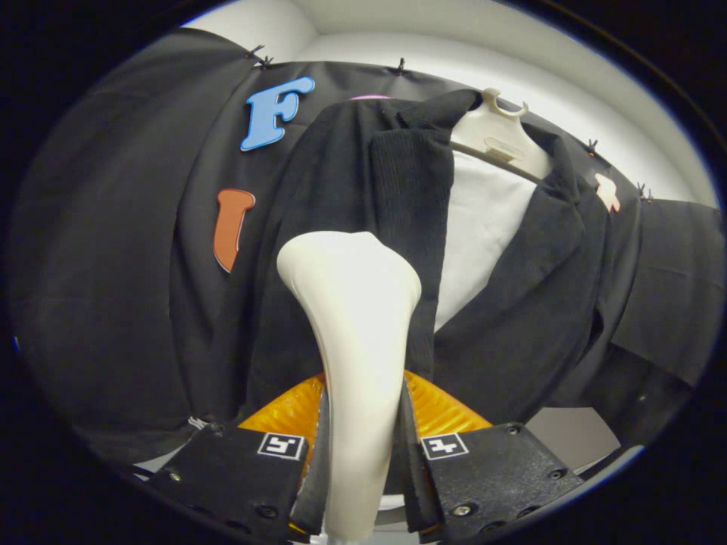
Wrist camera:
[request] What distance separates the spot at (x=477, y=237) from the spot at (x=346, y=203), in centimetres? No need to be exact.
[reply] 11 cm
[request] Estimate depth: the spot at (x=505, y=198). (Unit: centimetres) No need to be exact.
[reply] 18 cm
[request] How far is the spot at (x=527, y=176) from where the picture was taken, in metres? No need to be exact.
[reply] 0.19 m
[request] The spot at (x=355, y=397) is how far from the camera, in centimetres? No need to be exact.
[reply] 10 cm
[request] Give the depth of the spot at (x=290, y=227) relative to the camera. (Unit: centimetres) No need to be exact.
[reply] 20 cm
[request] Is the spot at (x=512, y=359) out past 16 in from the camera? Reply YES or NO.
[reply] NO
